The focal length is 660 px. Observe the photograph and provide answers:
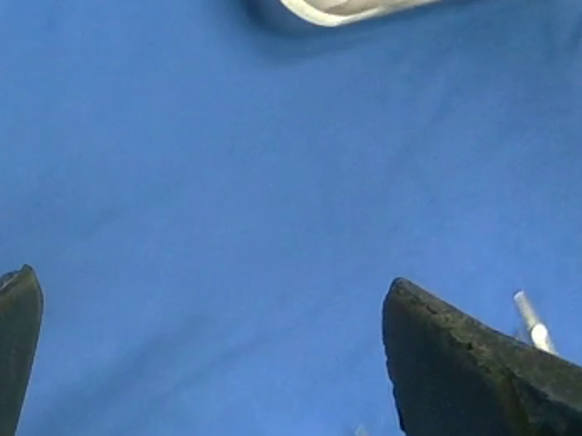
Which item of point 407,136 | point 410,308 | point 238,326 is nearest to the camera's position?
point 410,308

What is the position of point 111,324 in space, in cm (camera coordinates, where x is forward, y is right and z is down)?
(27.6, -7.7, 4.6)

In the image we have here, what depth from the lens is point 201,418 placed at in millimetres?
289

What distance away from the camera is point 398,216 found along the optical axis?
13.35 inches

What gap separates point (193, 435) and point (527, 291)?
0.20 metres

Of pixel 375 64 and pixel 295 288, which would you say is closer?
pixel 295 288

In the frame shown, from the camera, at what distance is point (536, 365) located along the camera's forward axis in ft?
0.32

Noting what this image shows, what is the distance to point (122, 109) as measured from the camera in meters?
0.29

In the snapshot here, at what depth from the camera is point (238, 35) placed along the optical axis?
311 millimetres

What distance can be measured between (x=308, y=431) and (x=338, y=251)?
86 mm

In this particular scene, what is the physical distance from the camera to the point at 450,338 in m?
0.11

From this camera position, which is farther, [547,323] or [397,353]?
[547,323]

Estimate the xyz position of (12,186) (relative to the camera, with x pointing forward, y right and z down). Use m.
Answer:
(0.264, -0.117, -0.013)

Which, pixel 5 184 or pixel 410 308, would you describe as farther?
pixel 5 184

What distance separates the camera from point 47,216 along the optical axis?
0.882 ft

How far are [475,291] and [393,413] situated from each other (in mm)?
78

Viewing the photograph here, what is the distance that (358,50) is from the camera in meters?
0.34

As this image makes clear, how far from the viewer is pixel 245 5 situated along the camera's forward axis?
12.35 inches

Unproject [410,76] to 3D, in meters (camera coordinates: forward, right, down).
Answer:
(0.349, 0.061, -0.074)

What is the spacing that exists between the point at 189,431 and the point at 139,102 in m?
0.15

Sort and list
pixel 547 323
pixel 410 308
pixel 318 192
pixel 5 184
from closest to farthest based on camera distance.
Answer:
pixel 410 308 < pixel 5 184 < pixel 318 192 < pixel 547 323

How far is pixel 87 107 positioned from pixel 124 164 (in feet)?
0.10

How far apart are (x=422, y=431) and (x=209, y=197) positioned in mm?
191
